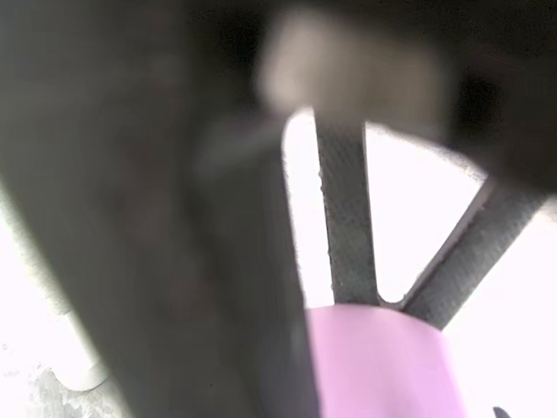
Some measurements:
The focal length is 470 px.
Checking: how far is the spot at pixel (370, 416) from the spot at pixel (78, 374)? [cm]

34.3cm

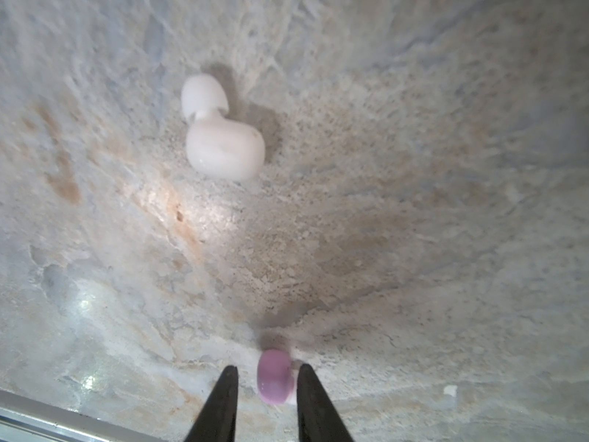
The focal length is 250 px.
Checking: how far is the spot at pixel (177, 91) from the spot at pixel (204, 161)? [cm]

2.4cm

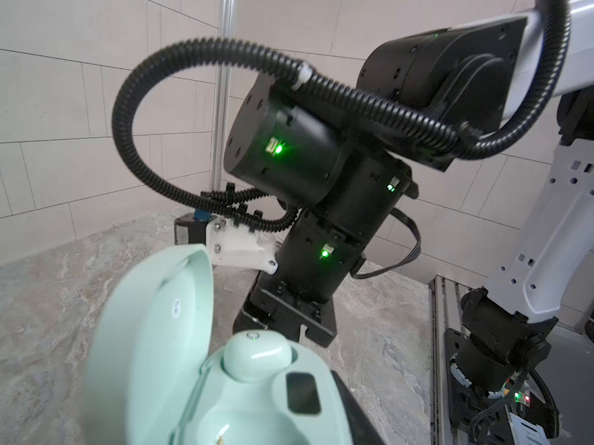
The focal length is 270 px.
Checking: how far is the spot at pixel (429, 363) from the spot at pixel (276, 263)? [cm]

39.9cm

